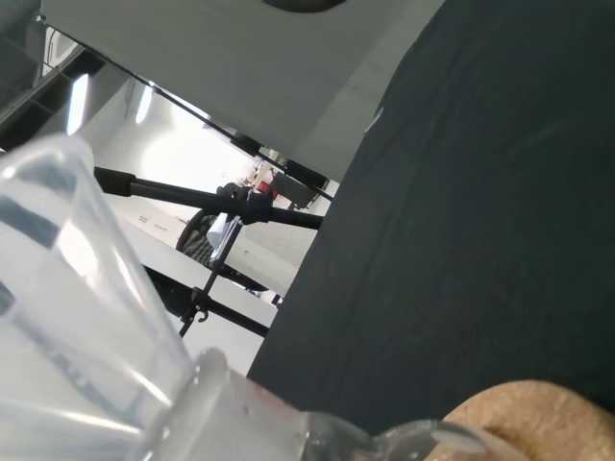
Question: How much is the distance from the surface at (x=214, y=423) to the surface at (x=210, y=239), in m? Leave out the unit.
Answer: 2.50

Question: How much is the distance from the surface at (x=449, y=223) to the surface at (x=151, y=140), in m? Leave out the unit.
Answer: 5.57

Question: How much is the distance from the surface at (x=43, y=123) to the surface at (x=155, y=51), in m? Leave out the unit.
Answer: 4.01

Question: What's the distance to the surface at (x=214, y=423) from the camera position, in m? Leave out the unit.
Answer: 0.09

Question: which of the surface at (x=449, y=223) and the surface at (x=155, y=51) does the camera see from farther away
Answer: surface at (x=155, y=51)

Question: How do the surface at (x=210, y=239) and the surface at (x=43, y=123) compare, which is closer to the camera?
Answer: surface at (x=210, y=239)

Question: What distance separates the surface at (x=319, y=105) from the camera, in m? Leave out the unit.
Answer: 2.03

